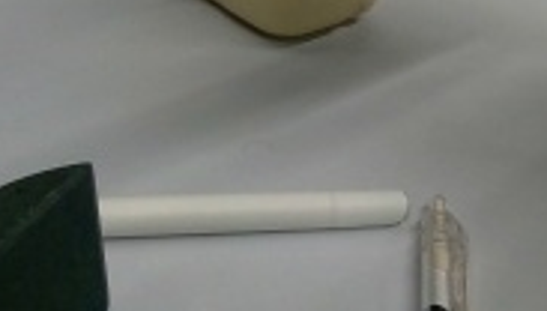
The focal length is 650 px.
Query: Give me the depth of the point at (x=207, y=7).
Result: The point at (x=207, y=7) sits about 13.2 in away.
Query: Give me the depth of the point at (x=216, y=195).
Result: The point at (x=216, y=195) sits about 8.7 in away.
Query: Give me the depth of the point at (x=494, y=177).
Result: The point at (x=494, y=177) sits about 10.3 in away.
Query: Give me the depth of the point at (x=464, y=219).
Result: The point at (x=464, y=219) sits about 9.4 in away.
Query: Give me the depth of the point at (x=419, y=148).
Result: The point at (x=419, y=148) sits about 10.6 in away.
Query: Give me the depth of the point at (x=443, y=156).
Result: The point at (x=443, y=156) sits about 10.5 in away.
